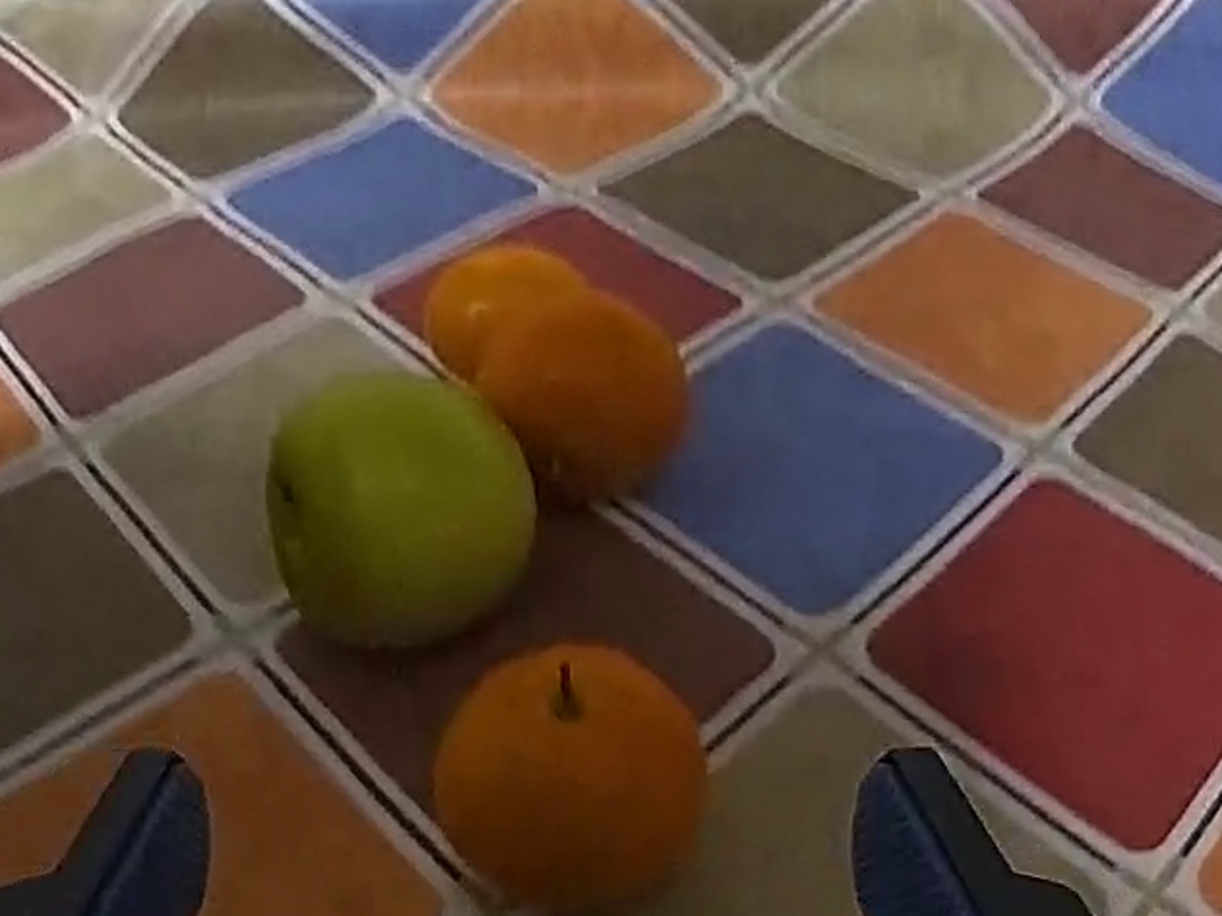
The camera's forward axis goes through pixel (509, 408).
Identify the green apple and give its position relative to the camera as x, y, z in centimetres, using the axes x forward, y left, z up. (19.4, 2.1, -1.0)
